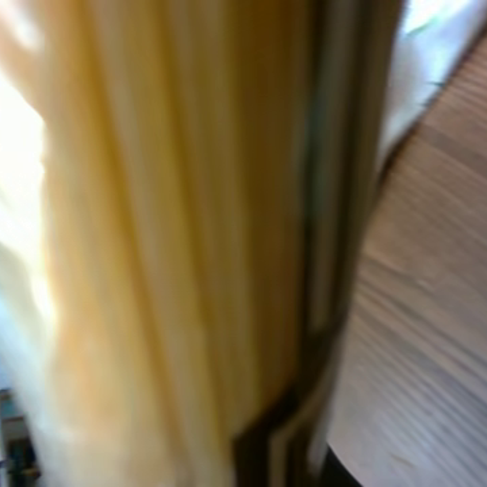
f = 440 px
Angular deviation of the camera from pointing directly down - 50 degrees
